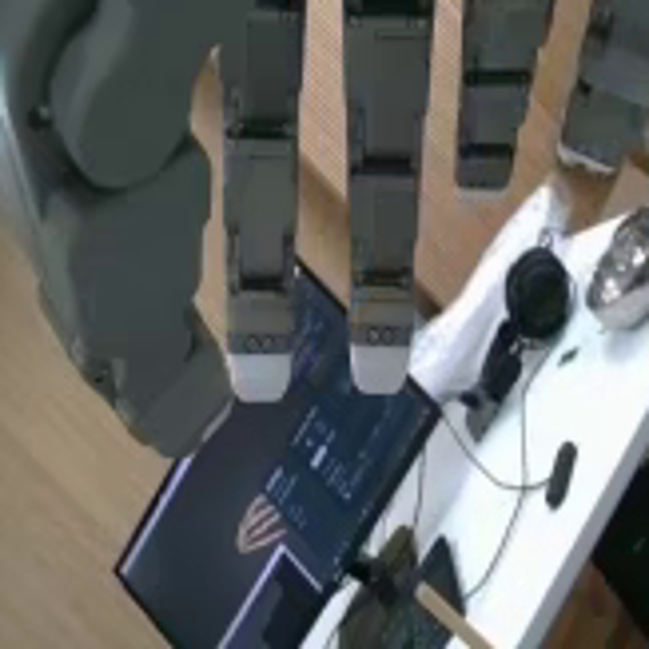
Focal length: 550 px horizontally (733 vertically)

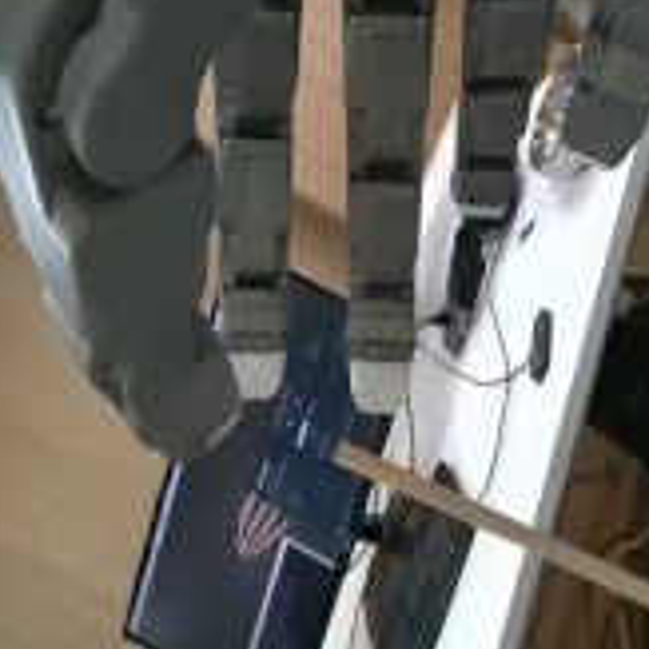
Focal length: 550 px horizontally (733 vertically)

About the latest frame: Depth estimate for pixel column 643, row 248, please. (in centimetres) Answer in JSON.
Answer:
{"estimate_cm": 166.9}
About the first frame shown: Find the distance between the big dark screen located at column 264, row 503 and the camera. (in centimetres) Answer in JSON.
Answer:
{"estimate_cm": 94.0}
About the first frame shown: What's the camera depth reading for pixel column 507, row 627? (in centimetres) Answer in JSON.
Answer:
{"estimate_cm": 57.9}
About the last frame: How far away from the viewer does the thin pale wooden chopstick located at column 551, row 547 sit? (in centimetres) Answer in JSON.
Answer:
{"estimate_cm": 16.2}
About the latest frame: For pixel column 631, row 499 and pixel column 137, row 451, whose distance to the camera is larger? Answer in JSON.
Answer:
{"estimate": "pixel column 137, row 451"}
